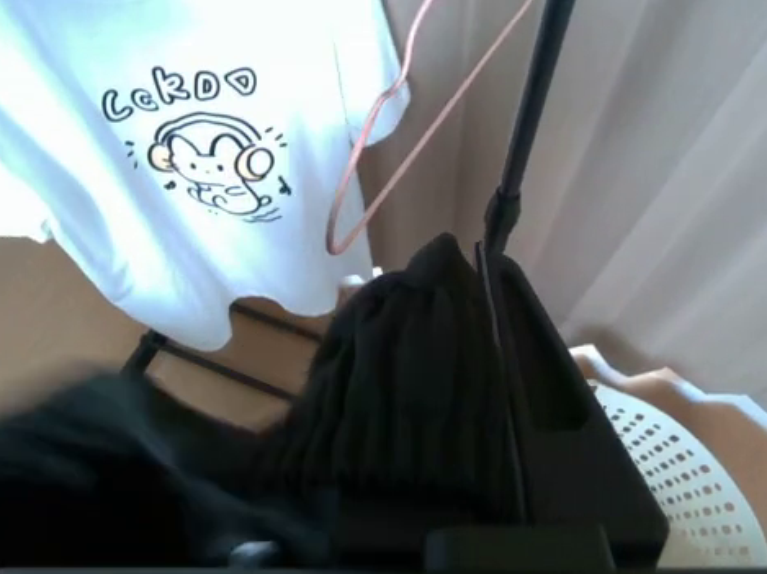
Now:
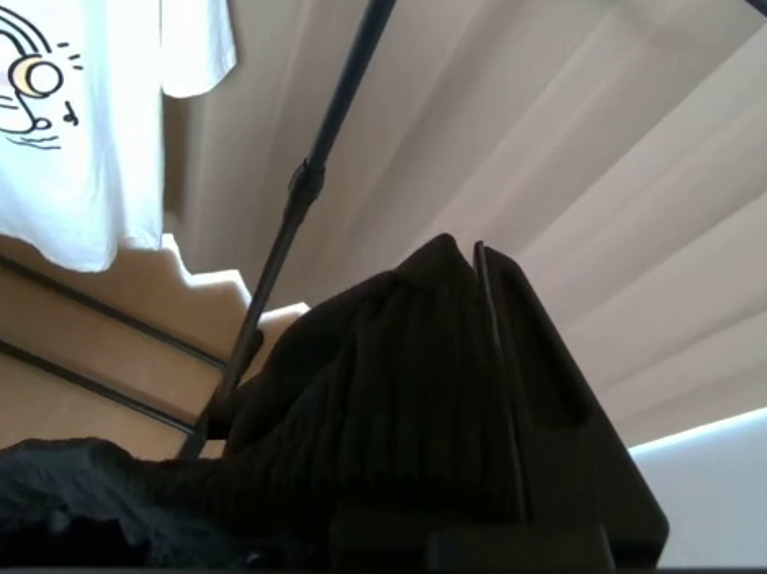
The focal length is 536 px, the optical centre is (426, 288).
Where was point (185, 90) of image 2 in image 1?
[371, 138]
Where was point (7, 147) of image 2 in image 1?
[243, 227]
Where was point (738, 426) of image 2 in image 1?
out of view
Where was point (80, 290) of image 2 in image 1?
[316, 329]
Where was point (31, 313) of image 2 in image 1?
[283, 354]
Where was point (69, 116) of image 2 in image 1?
[283, 188]
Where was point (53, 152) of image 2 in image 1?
[276, 222]
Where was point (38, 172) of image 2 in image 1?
[268, 241]
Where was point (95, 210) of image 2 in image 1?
[316, 263]
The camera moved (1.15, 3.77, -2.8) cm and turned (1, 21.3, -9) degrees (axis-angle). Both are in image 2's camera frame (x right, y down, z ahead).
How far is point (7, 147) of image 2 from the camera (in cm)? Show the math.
Match in image 1: (243, 227)
Lens distortion: too large to triangulate
Depth ~ 68.7 cm
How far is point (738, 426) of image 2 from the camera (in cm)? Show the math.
Match in image 1: out of view, so can't triangulate
Depth ~ 113.9 cm
